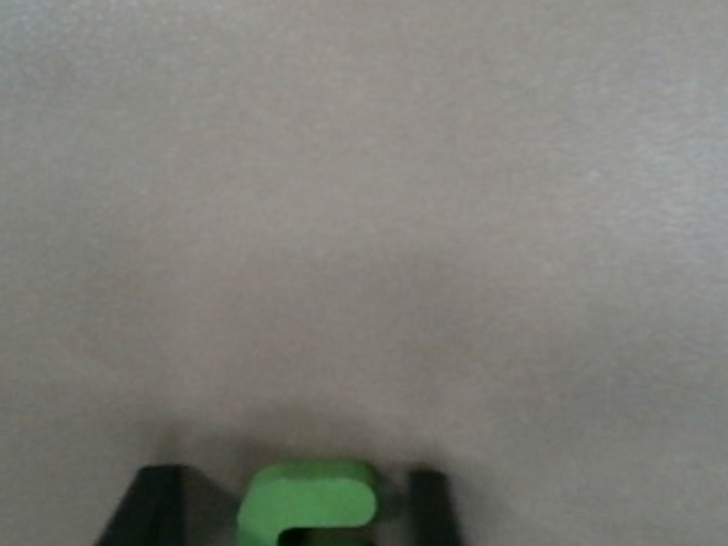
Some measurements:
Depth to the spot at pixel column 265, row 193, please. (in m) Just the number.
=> 0.150
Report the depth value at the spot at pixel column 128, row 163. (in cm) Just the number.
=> 14.9
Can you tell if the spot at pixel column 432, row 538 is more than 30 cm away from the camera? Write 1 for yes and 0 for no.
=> 0
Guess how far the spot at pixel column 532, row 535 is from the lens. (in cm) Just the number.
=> 15.9
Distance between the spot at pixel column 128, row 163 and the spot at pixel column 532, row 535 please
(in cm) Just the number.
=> 9.5
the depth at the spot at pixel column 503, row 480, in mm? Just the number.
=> 157
